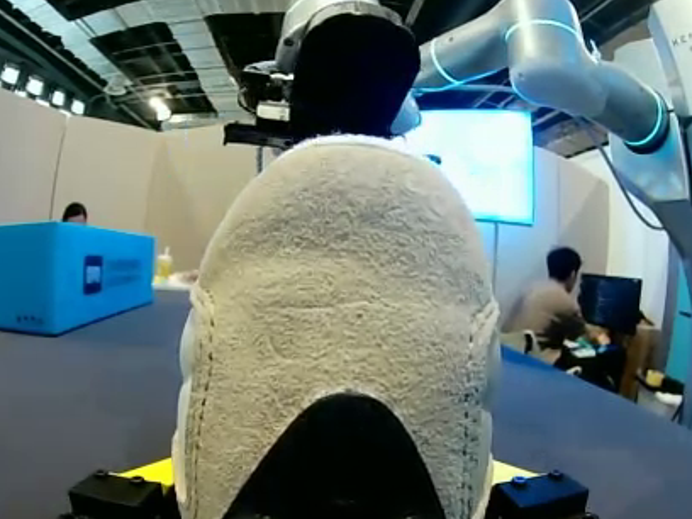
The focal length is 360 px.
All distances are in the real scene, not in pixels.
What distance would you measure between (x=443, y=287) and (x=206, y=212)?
2.622 metres

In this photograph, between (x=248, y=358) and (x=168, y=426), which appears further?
(x=168, y=426)

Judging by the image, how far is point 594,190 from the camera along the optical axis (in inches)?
97.32

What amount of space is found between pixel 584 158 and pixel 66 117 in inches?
180.61

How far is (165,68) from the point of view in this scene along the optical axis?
4191mm

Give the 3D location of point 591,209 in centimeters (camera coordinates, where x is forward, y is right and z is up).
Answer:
(244.3, 200.2, 49.6)

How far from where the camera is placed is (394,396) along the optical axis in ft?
0.227

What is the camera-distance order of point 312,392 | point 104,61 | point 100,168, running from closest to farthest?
1. point 312,392
2. point 100,168
3. point 104,61

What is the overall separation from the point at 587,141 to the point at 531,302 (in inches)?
111.68

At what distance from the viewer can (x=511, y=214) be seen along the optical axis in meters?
1.710

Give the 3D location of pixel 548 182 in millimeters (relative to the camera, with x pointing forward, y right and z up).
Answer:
(2268, 1453, 610)

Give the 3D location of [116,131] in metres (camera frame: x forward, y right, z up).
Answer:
(2.207, -1.705, 1.055)

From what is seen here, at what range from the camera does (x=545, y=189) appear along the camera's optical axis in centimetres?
224.9

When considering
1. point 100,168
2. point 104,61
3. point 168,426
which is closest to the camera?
point 168,426

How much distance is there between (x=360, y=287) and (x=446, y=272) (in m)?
0.021

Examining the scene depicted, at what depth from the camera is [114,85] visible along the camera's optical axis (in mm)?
4110

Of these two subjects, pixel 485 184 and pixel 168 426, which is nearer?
pixel 168 426

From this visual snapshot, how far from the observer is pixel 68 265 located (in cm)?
35.5

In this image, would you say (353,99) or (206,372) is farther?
(353,99)

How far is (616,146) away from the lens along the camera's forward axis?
20.01 inches

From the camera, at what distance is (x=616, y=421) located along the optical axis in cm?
22.0

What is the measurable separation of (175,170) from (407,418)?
286.1cm

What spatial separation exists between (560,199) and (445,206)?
2.752 metres
